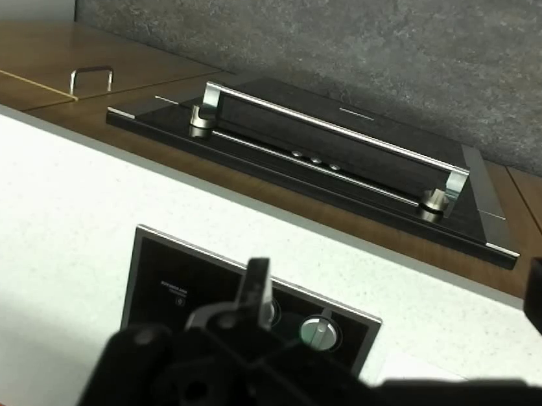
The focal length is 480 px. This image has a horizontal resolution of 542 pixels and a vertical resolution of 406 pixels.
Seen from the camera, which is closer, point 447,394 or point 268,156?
point 447,394

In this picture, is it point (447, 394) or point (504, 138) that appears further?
point (504, 138)

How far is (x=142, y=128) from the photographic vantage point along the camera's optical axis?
2.230ft

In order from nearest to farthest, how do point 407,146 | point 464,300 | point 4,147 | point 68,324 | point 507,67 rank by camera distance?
point 464,300, point 4,147, point 68,324, point 407,146, point 507,67

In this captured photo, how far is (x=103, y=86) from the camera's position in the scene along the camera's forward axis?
33.92 inches

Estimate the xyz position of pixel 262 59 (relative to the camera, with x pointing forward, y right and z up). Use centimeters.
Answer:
(137.6, -2.3, 41.0)

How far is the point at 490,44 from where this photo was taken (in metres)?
1.167

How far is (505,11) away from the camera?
3.717 feet

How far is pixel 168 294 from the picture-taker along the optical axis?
58.5cm

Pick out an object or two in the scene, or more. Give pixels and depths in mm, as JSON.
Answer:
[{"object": "oven handle", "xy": [341, 129], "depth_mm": 753}]

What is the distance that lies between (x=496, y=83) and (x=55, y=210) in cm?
108.1

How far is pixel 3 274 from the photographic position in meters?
0.653

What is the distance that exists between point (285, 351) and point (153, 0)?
149.3 centimetres

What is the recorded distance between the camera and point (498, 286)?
527mm

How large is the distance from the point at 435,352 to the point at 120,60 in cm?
92.8

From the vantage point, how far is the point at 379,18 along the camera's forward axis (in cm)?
123.5

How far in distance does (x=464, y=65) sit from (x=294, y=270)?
3.067ft

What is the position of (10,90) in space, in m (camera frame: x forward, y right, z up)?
(0.719, -0.374, 0.161)
